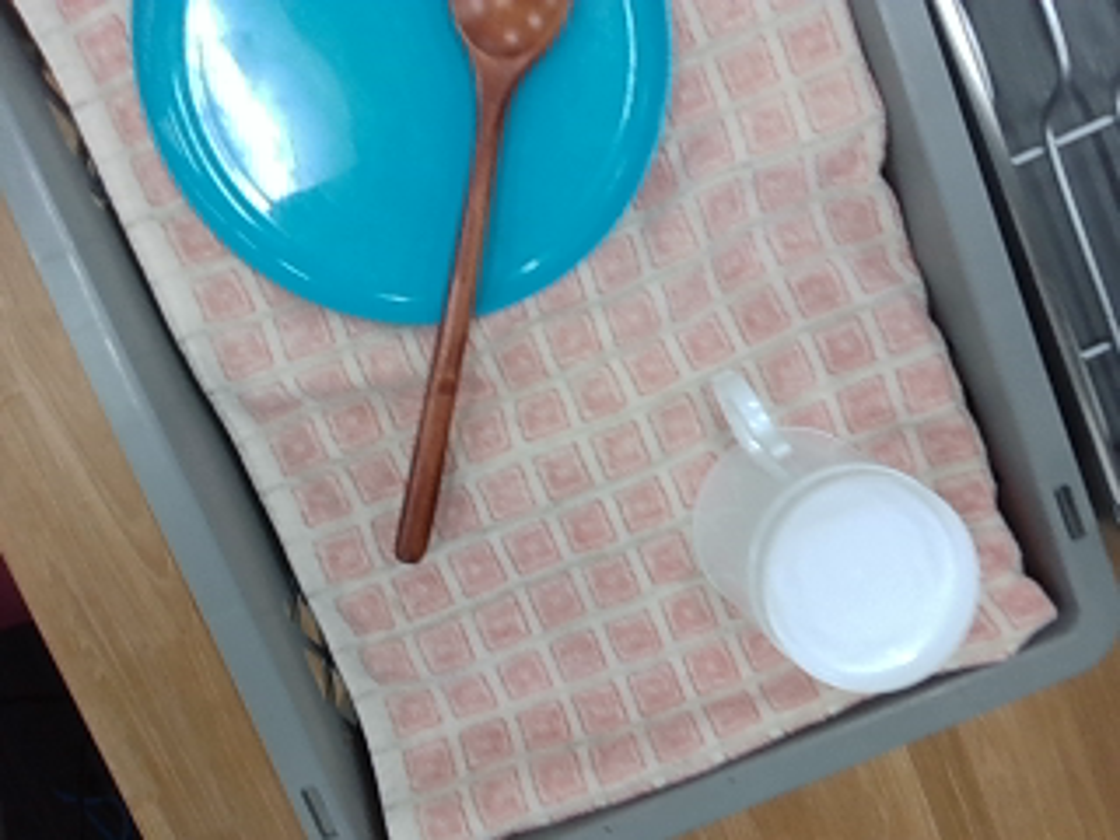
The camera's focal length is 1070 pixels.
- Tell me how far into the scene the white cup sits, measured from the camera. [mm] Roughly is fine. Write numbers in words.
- three hundred seventeen millimetres
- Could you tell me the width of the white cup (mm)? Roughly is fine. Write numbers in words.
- fifty-eight millimetres
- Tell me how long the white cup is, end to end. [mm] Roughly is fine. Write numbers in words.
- one hundred millimetres
